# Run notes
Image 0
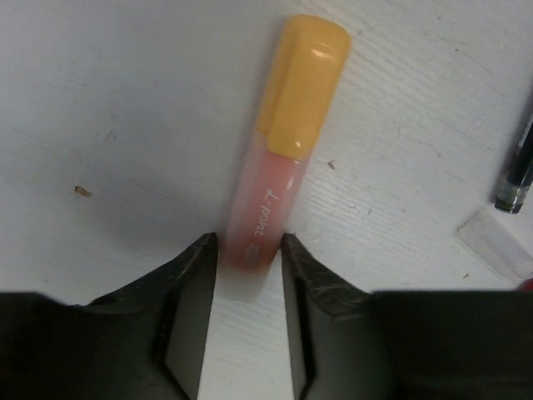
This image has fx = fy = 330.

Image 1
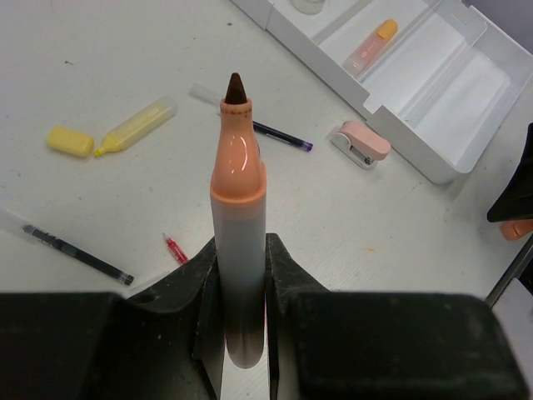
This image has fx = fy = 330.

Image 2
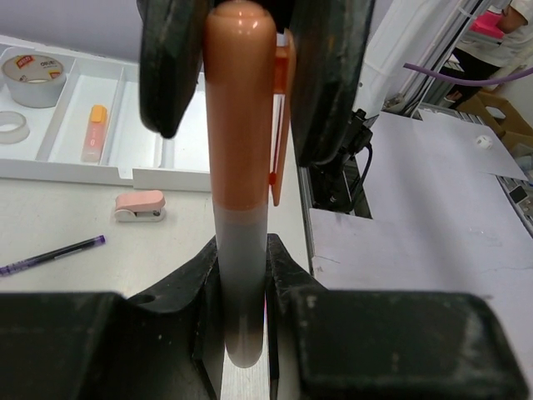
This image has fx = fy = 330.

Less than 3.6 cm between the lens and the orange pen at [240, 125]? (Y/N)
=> N.
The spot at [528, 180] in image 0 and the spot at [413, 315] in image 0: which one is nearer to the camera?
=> spot at [413, 315] in image 0
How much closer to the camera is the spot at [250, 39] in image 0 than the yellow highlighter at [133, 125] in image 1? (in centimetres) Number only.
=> 24.1
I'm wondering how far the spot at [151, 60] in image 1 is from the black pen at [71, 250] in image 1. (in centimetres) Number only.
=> 23.9
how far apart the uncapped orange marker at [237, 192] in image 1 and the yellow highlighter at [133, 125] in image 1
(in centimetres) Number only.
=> 31.3
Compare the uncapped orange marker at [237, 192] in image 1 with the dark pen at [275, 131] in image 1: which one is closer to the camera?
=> uncapped orange marker
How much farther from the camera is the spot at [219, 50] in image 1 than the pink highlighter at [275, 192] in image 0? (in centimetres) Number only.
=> 29.4
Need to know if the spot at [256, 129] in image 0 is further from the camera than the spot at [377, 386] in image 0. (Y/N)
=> Y.
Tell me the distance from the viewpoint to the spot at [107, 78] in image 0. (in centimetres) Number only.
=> 11.7
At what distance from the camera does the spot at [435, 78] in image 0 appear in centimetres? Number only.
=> 12.0
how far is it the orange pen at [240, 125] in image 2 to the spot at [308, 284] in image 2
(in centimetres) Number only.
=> 4.5
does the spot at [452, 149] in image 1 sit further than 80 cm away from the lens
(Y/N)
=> N.
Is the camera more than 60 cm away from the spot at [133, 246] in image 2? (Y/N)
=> N.
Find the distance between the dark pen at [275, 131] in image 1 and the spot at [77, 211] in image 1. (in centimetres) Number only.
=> 23.3
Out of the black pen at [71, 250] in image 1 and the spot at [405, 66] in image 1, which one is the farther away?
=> spot at [405, 66] in image 1
